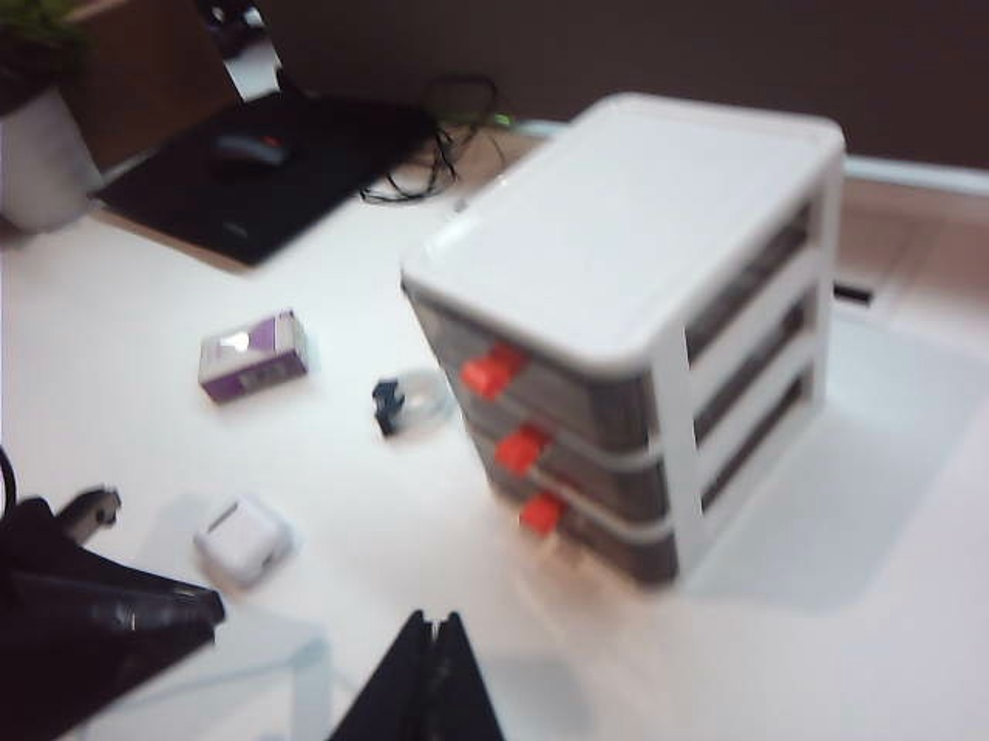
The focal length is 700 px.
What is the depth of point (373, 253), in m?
0.644
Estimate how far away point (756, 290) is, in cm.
30.3
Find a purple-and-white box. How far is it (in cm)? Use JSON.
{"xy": [255, 355], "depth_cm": 52.1}
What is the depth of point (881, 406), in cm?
38.7
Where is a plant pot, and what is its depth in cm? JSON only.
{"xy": [50, 176], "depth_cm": 84.4}
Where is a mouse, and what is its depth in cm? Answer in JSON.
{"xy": [238, 153], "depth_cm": 78.6}
